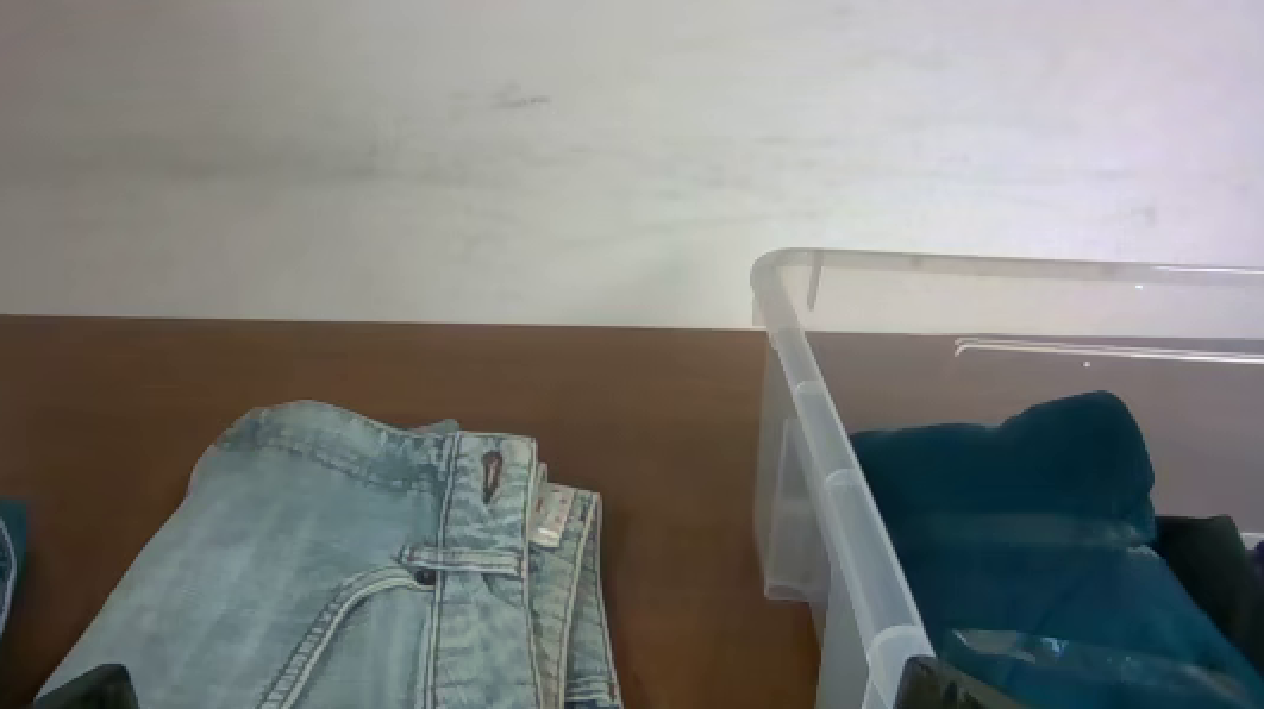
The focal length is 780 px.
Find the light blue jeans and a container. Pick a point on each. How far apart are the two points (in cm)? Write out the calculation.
Light blue jeans: pixel (343, 622), depth ≈ 29.7 cm
Container: pixel (920, 341), depth ≈ 36.2 cm
Difference in the image plane ≈ 28.0 cm
Depth difference = 36.2 - 29.7 = 6.5 cm
Distance = √(difference in the image plane² + depth difference²) = √(28.0² + 6.5²) = 28.7 cm
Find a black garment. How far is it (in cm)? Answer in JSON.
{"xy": [1200, 546], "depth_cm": 25.9}
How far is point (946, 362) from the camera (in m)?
0.363
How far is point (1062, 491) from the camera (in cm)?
28.0
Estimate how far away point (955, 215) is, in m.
0.569
